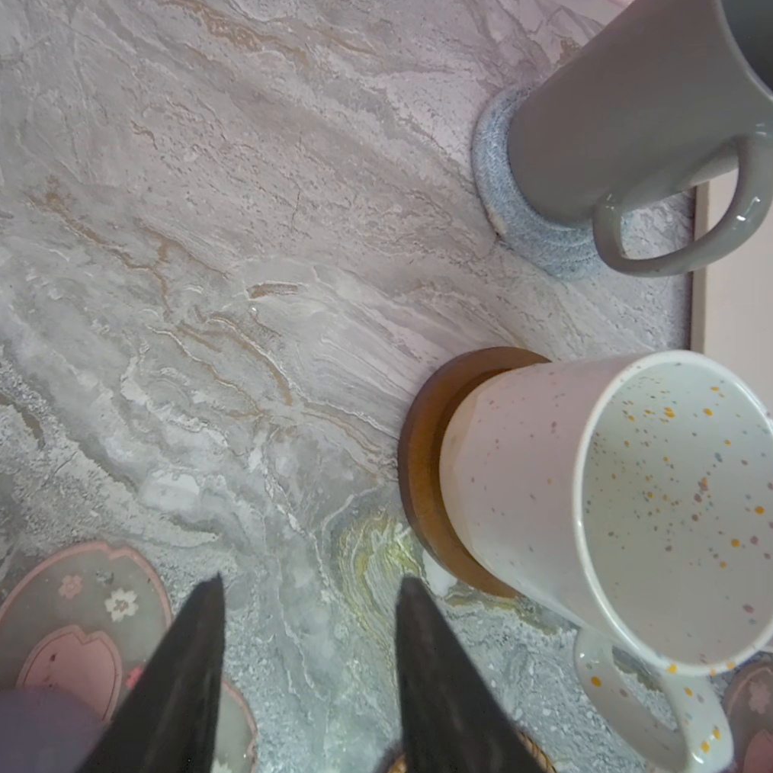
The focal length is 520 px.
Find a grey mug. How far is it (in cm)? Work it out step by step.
Location: (694, 85)
Edge pixels: (612, 20), (766, 213)
Apparent span = √((766 − 612)² + (213 − 20)²) = 247 px
Real span ≈ 9.4 cm
Depth = focal length × real span ÷ apparent span = 520 × 9.4 ÷ 247 = 19.8 cm
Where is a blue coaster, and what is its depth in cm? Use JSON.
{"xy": [496, 181], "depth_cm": 27.7}
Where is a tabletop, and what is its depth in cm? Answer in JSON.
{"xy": [59, 261], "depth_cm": 22.0}
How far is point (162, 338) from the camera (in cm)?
22.6
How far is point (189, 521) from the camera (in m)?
0.217
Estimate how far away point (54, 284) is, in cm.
21.8
